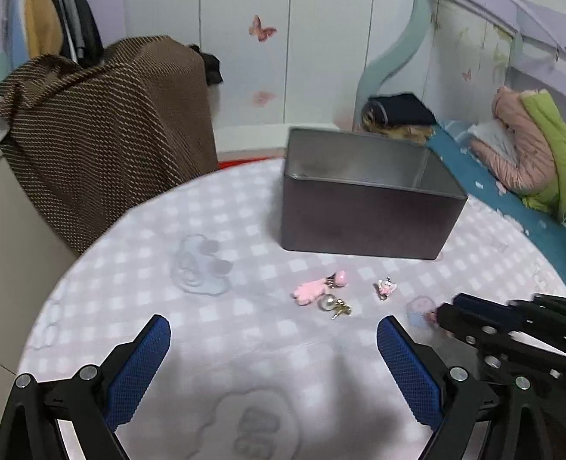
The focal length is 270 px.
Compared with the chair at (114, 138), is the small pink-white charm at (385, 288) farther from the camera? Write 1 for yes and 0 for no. 0
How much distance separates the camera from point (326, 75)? 1.123m
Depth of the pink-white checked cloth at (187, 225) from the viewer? 0.231m
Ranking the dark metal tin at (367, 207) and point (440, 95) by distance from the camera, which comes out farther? point (440, 95)
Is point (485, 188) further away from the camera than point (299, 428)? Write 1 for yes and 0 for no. 1
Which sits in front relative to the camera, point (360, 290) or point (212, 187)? point (360, 290)
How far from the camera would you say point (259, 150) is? 1.033m
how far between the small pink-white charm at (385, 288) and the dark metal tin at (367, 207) 0.059m
